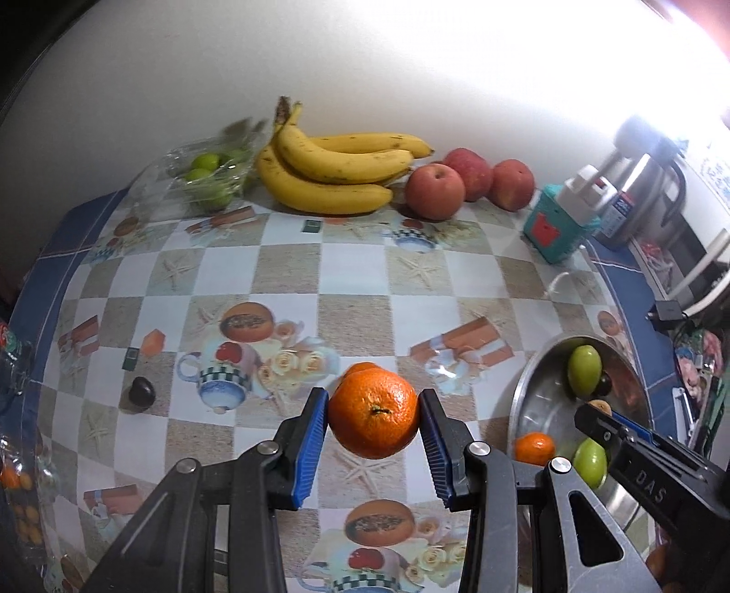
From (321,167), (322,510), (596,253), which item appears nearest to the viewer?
(322,510)

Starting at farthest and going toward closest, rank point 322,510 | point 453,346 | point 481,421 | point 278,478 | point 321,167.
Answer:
point 321,167 → point 453,346 → point 481,421 → point 322,510 → point 278,478

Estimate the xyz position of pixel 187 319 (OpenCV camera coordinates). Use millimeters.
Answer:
(-175, -1, 229)

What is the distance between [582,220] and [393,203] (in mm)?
238

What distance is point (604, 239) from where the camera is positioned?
37.2 cm

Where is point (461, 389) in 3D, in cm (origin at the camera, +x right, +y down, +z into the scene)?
(7.8, 5.8, 22.7)

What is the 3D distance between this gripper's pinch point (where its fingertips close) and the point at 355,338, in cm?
11.2

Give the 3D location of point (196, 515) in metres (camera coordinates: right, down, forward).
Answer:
(-0.044, 0.050, 0.049)

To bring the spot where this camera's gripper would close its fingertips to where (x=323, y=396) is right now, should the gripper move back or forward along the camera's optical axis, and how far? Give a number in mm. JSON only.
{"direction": "back", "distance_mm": 21}

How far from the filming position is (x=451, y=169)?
11.39 inches

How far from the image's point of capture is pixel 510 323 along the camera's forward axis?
0.26 metres

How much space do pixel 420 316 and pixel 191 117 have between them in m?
0.45

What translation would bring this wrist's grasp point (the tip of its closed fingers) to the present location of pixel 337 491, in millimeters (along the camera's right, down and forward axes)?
(-23, 91, 48)

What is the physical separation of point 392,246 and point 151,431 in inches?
11.90

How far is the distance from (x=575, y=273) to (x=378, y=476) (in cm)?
36.9

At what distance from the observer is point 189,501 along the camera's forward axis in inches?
1.96

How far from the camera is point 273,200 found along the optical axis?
0.32 metres

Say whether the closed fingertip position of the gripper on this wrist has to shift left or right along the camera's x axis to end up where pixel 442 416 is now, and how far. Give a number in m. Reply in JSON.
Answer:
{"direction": "right", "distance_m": 0.026}

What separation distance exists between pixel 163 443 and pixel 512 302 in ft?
1.21

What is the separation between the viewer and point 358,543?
0.16 m

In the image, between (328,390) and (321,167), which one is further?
(321,167)

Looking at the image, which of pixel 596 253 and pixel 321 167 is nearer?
pixel 321 167

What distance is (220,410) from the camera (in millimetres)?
197

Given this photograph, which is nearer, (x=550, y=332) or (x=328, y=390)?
(x=328, y=390)

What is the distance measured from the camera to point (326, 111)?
0.31 m

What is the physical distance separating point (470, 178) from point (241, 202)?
0.997 feet

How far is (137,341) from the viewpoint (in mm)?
210
